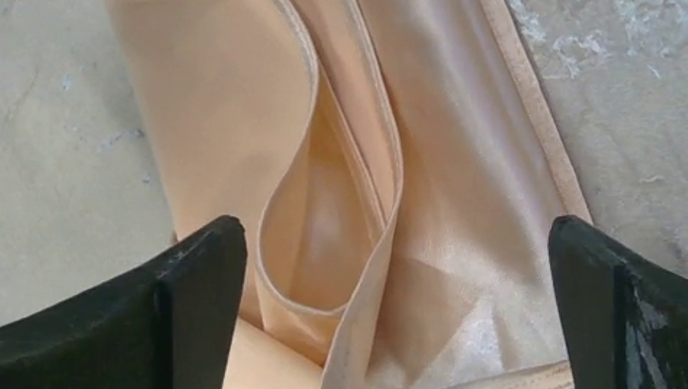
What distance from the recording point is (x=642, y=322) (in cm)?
9.1

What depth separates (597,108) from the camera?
0.18 m

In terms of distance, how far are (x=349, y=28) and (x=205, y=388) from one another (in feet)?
0.44

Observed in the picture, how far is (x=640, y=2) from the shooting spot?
0.17 metres

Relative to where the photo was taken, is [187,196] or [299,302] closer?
[299,302]

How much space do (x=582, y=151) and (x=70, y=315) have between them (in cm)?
14.2

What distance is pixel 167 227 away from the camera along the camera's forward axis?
276 mm

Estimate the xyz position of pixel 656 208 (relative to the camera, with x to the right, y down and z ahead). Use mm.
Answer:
(88, 4, 169)

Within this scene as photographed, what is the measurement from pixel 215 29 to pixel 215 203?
0.219ft

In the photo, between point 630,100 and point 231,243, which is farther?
point 630,100

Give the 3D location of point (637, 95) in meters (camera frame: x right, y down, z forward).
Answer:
(0.083, -0.028, 0.170)

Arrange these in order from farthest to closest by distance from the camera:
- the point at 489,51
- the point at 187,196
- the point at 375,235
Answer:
the point at 187,196 > the point at 375,235 > the point at 489,51

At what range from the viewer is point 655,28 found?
16.6cm

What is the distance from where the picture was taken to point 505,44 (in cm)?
19.0

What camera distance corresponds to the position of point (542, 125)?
7.32 inches

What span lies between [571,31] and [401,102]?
0.191 feet

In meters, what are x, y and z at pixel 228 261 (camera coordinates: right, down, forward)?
(-0.024, 0.014, 0.137)

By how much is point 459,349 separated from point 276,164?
0.09 meters

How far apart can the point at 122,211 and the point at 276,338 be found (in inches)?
4.13

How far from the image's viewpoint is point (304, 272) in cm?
22.6

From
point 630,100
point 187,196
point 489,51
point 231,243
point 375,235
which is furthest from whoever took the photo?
point 187,196

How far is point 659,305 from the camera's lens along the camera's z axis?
8.7 centimetres

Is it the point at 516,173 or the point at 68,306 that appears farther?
the point at 516,173
